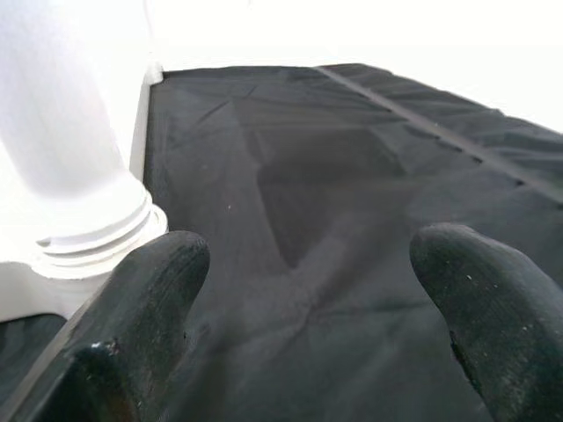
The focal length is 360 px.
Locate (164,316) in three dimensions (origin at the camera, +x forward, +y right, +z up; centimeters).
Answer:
(7.1, -2.3, -2.2)

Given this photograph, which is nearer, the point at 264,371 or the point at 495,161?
the point at 264,371

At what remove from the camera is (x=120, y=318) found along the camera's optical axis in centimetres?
6.1

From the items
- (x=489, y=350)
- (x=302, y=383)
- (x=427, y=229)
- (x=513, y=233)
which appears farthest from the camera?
(x=513, y=233)

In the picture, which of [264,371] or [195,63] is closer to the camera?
[264,371]

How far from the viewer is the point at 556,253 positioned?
0.202 metres

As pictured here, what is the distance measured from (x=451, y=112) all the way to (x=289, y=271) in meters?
0.310

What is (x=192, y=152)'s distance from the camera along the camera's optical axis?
31.4 centimetres

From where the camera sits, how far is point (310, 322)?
0.165 meters

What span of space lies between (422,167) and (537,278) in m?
0.239

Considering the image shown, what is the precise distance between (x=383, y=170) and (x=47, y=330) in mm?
242

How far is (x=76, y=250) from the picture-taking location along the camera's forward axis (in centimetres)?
13.7

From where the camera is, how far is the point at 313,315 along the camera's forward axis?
168mm

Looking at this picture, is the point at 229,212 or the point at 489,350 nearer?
the point at 489,350

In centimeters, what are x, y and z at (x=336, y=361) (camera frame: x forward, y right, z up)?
(14.9, 2.4, -6.5)

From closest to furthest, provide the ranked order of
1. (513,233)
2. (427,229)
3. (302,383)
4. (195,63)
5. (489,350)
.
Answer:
(489,350) → (427,229) → (302,383) → (513,233) → (195,63)

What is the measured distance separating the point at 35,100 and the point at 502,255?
5.38 inches

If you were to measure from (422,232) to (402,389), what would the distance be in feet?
0.253

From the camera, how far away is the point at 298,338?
158 millimetres

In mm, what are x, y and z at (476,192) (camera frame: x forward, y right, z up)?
(258, 145, 12)

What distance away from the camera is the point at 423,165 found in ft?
0.962

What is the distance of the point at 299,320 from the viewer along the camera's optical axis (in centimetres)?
16.5

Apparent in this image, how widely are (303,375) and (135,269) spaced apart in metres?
0.098
